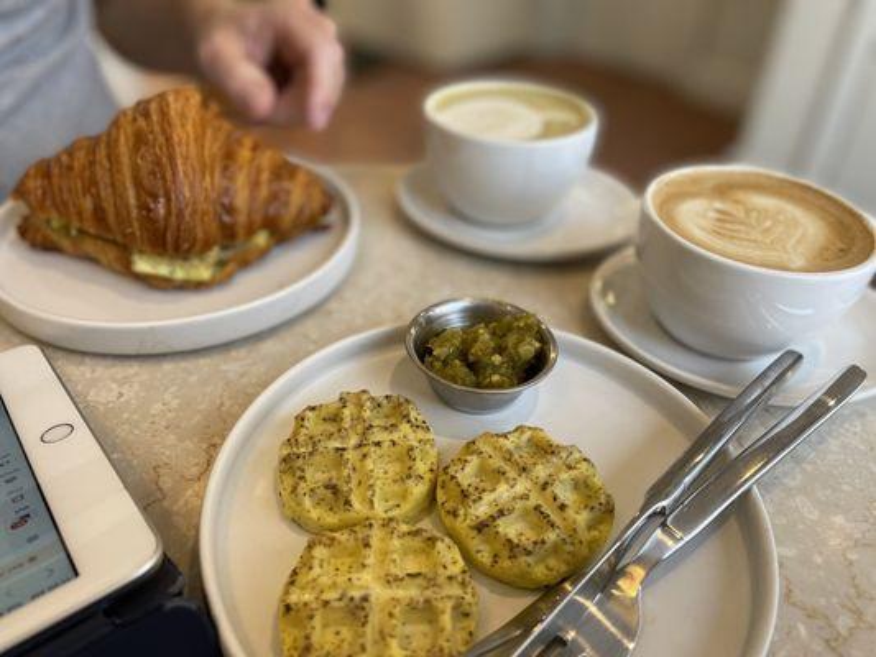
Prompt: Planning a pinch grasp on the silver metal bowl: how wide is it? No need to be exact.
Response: Roughly 3 in.

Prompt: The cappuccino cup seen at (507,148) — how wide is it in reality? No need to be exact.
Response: 4 in

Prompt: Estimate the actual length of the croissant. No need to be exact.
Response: around 6 in

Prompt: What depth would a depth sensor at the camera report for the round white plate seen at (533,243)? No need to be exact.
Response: The camera is 23 in from the round white plate seen at (533,243).

